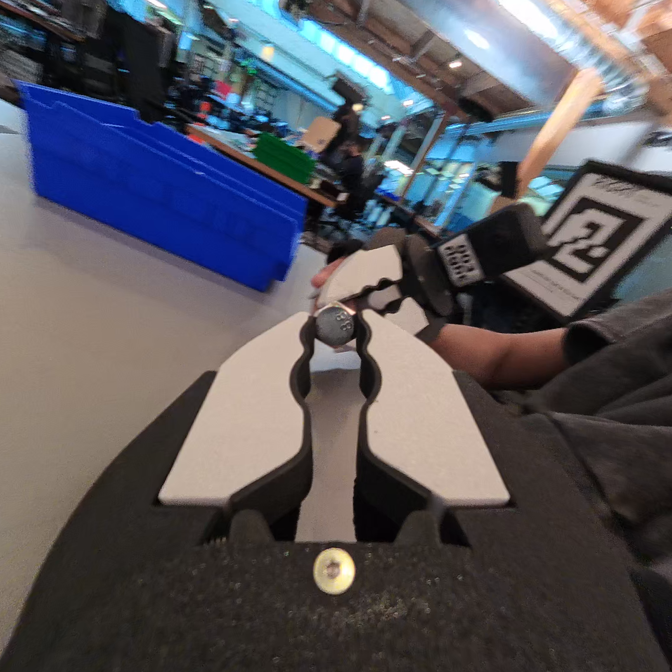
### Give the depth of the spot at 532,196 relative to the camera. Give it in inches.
189.1 inches

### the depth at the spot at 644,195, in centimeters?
62.8 centimeters

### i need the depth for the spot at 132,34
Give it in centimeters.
169.3 centimeters

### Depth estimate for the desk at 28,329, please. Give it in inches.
8.6 inches

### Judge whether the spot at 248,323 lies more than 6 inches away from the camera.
yes

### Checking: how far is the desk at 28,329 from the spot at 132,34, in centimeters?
225.7 centimeters

